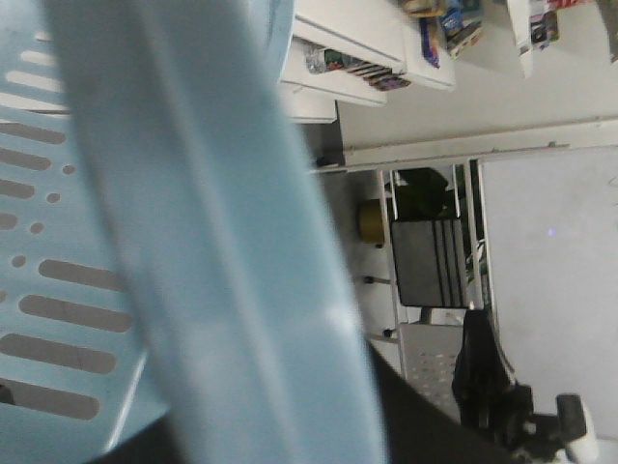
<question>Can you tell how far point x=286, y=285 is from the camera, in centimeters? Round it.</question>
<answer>Approx. 5 cm.</answer>
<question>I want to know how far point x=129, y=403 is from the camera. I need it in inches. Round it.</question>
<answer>Approx. 8 in.</answer>
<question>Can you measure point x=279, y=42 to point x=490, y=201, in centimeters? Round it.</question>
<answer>Approx. 173 cm.</answer>
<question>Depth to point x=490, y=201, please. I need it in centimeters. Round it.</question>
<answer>Approx. 182 cm.</answer>
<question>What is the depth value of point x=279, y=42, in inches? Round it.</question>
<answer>Approx. 10 in.</answer>
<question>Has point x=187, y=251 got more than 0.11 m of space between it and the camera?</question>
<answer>No.</answer>
